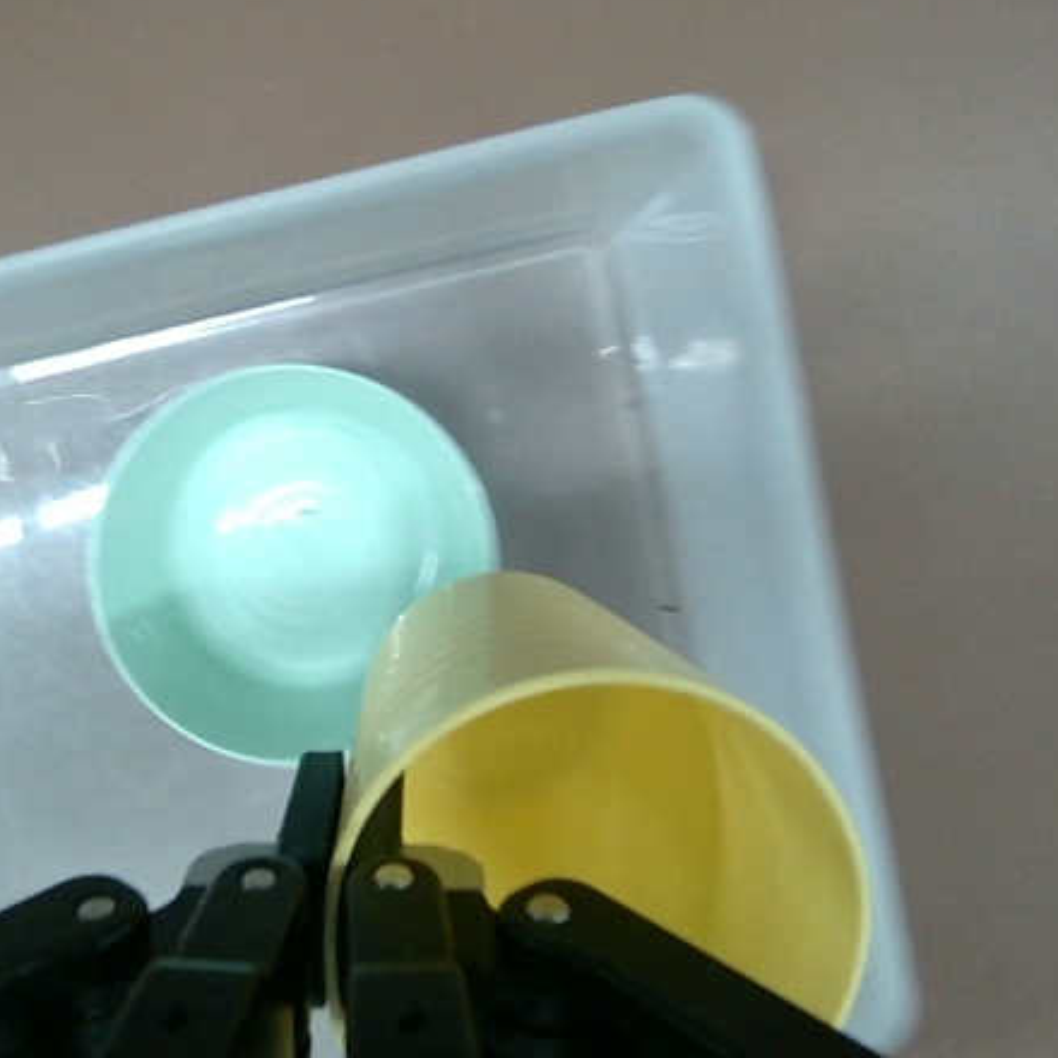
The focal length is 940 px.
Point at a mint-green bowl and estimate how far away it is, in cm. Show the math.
Pixel: (289, 503)
Endpoints: (148, 702), (399, 398)
Size in pixels = √((399 - 148)² + (702 - 398)²) = 394 px
Actual size ≈ 12.6 cm
Depth = focal length · actual size / size in pixels = 940 · 12.6 / 394 = 30.1 cm
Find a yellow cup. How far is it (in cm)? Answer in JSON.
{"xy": [561, 746], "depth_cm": 21.3}
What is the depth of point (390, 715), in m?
0.147
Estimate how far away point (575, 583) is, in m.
0.321
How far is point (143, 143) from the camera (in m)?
0.310
